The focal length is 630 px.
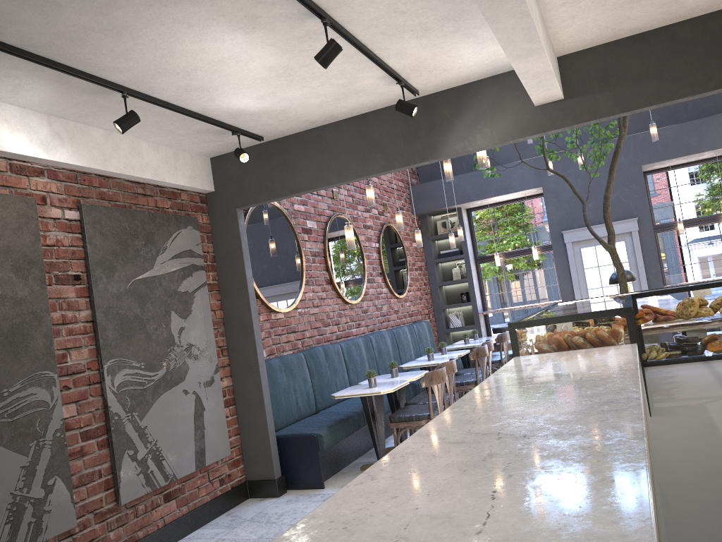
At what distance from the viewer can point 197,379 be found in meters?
5.01

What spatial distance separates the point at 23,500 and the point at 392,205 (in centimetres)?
748

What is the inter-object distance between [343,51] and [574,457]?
3.18m

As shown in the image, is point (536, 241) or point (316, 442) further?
point (536, 241)

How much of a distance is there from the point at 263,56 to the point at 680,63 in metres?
2.69

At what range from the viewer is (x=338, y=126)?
5.06 m

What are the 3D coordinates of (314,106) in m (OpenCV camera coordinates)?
(-0.34, -1.26, 4.64)

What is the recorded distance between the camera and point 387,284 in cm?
932

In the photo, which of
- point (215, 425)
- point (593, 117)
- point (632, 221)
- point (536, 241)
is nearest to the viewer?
point (593, 117)

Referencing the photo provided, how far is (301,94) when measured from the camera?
4343mm

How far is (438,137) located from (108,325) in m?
2.73

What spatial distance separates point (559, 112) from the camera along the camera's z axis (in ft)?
14.4

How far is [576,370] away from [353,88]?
295 centimetres

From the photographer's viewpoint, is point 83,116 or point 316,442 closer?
point 83,116

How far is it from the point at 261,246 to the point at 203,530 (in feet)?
8.85

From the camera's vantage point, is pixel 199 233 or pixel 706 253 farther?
pixel 706 253

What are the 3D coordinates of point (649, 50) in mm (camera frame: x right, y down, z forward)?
(1918, -1503, 4154)

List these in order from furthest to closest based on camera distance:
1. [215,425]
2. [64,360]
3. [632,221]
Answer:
[632,221], [215,425], [64,360]

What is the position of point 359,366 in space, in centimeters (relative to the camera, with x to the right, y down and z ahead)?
(-1, 108, 752)

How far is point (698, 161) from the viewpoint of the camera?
9943 mm

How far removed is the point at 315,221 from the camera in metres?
7.52

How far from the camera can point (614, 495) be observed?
851mm

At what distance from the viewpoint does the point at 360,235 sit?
874 cm
